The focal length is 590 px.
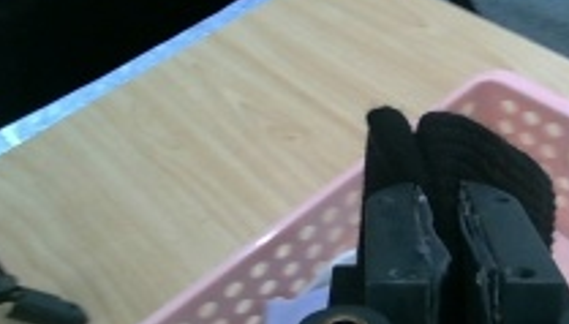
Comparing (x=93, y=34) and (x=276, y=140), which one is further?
(x=93, y=34)

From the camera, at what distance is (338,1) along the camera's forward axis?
559 mm

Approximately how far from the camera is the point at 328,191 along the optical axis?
294mm

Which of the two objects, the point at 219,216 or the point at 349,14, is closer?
the point at 219,216

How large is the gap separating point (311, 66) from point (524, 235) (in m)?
0.43

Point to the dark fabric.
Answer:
(469, 162)

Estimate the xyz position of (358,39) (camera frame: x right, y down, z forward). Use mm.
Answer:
(65, -105, 512)

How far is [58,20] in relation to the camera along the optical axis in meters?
1.36

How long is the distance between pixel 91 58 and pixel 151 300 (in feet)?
3.81

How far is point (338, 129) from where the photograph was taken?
1.452 feet

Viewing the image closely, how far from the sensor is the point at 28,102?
1.40 meters

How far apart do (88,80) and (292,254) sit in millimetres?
1262

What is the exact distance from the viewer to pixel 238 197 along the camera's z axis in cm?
41.7

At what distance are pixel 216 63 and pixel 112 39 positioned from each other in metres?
0.99

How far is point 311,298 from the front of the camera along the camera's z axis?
1.019 feet

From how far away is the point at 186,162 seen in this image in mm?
453

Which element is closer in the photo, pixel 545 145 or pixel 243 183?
pixel 545 145

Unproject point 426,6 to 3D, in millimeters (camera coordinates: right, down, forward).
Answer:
(128, -139, 526)
